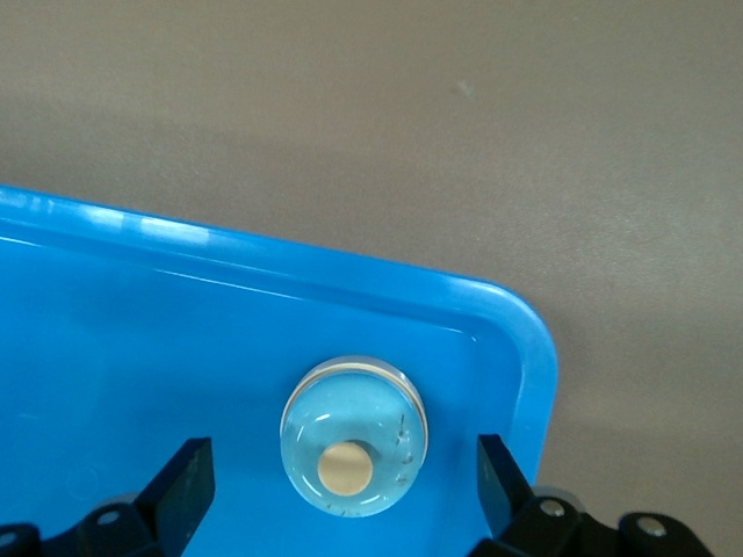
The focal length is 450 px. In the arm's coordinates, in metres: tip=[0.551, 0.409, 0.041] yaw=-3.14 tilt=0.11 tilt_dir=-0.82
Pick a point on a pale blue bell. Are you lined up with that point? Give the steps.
Pale blue bell: pixel (354, 434)
Where the gripper would land: (344, 443)
Error right in the image ≈ 0.003 m
Error up in the image ≈ 0.002 m
Image right, in the arm's axes = (cos(yaw), sin(yaw)) = (cos(-3.14), sin(-3.14)) = (-1.000, -0.002)
Image up, in the arm's axes = (-sin(yaw), cos(yaw)) = (0.002, -1.000)
Move = error right × image right + error up × image up = 0.003 × (-1.000, -0.002) + 0.002 × (0.002, -1.000) = (-0.003, -0.002) m
New position = tip + move = (0.551, 0.409) + (-0.003, -0.002) = (0.548, 0.407) m
Distance to move = √((-0.003)² + (-0.002)²) = 0.004 m
Lined up (within 0.02 m)? 0.004 < 0.02, so yes
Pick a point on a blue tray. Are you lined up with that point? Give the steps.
Blue tray: pixel (139, 348)
Where the gripper would land: (344, 443)
Error right in the image ≈ -0.101 m
Error up in the image ≈ 0.027 m
Image right, in the arm's axes = (cos(yaw), sin(yaw)) = (cos(-3.14), sin(-3.14)) = (-1.000, -0.002)
Image up, in the arm's axes = (-sin(yaw), cos(yaw)) = (0.002, -1.000)
Move = error right × image right + error up × image up = -0.101 × (-1.000, -0.002) + 0.027 × (0.002, -1.000) = (0.101, -0.027) m
New position = tip + move = (0.551, 0.409) + (0.101, -0.027) = (0.652, 0.382) m
Distance to move = √(0.101² + (-0.027)²) = 0.105 m
Lined up (within 0.02 m)? 0.105 ≥ 0.02, so no
